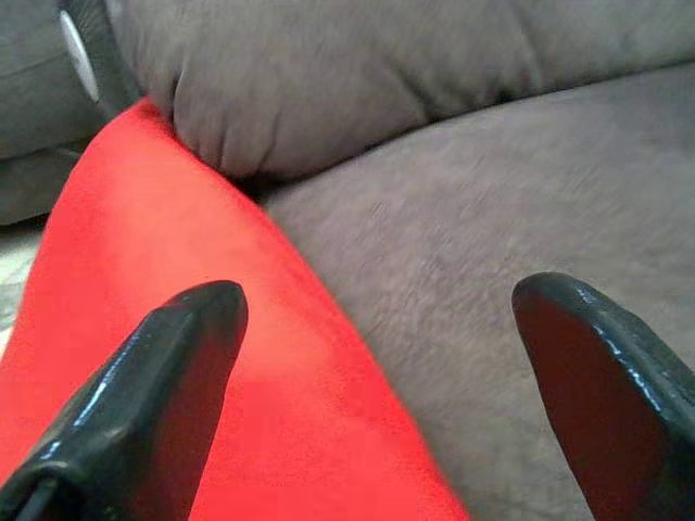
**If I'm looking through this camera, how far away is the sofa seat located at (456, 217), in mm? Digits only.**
217

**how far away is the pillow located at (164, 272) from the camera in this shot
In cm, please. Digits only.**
18.1

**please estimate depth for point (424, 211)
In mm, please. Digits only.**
226

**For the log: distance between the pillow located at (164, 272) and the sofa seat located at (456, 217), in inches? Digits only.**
5.4

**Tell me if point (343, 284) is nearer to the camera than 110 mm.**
nope

